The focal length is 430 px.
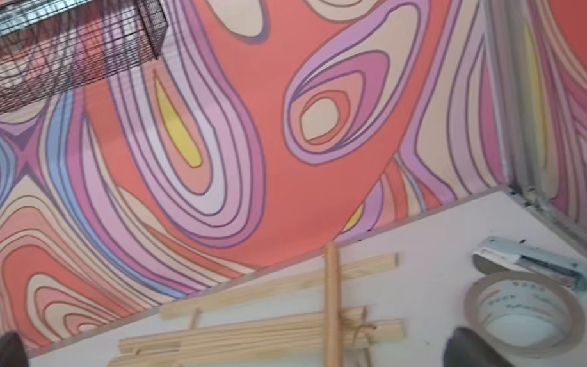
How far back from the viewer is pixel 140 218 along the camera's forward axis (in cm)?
66.0

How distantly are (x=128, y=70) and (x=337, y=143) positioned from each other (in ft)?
1.055

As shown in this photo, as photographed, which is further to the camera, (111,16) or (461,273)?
(461,273)

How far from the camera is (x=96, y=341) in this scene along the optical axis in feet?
2.200

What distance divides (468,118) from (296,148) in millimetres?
260

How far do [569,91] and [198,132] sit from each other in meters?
0.473

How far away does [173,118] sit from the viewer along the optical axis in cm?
60.5

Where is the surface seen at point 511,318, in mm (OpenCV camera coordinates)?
(227, 126, 519)

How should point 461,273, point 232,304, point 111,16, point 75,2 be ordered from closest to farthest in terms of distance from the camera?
point 75,2, point 111,16, point 461,273, point 232,304

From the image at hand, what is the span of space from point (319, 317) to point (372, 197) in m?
0.209

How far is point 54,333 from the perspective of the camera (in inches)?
28.01

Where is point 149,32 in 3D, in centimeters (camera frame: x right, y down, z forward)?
(-17.8, -17.3, 49.1)

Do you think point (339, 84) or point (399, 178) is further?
point (399, 178)

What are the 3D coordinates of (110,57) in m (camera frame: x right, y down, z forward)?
(-0.251, -0.160, 0.543)

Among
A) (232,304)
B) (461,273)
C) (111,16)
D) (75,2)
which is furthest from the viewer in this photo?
(232,304)

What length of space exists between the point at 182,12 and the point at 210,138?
0.574ft

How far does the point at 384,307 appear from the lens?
0.581 meters

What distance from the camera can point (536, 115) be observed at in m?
0.630

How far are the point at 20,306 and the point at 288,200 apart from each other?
0.461m

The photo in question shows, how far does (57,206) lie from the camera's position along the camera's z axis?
0.629 metres

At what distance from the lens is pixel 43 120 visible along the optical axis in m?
0.574

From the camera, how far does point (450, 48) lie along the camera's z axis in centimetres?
62.2

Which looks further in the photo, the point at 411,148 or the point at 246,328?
the point at 411,148
